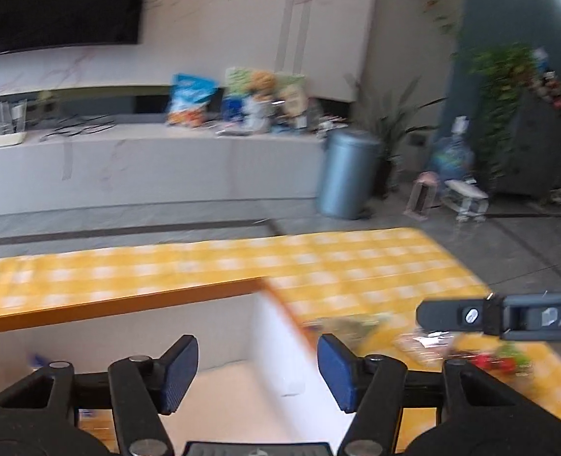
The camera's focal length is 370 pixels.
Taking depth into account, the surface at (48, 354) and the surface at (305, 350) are 21.5 centimeters apart.
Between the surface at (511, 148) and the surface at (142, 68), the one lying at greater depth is the surface at (511, 148).
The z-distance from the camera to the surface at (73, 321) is 25.1 centimeters.
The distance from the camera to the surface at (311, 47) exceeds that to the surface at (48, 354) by 147.9 centimeters.
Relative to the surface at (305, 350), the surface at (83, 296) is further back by 12.5 centimeters.
